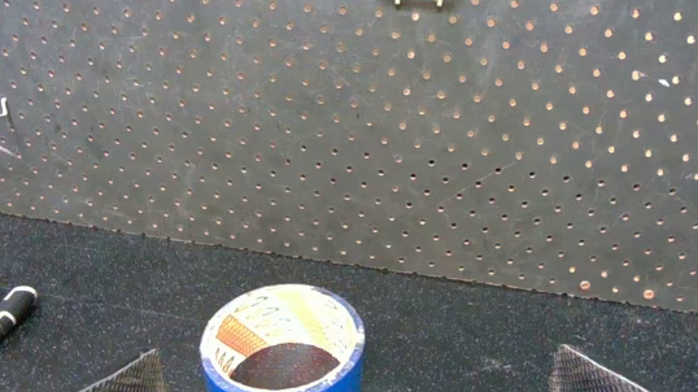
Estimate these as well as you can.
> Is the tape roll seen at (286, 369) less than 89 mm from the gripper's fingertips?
No.
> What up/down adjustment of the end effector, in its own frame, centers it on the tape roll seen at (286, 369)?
142 mm down.
